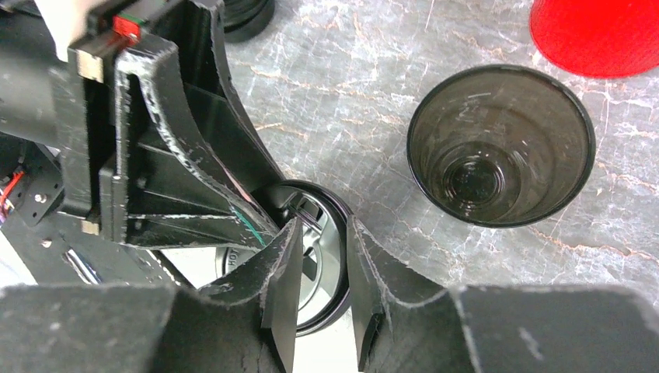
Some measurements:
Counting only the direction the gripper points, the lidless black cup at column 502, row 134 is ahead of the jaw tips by 9.8 cm.
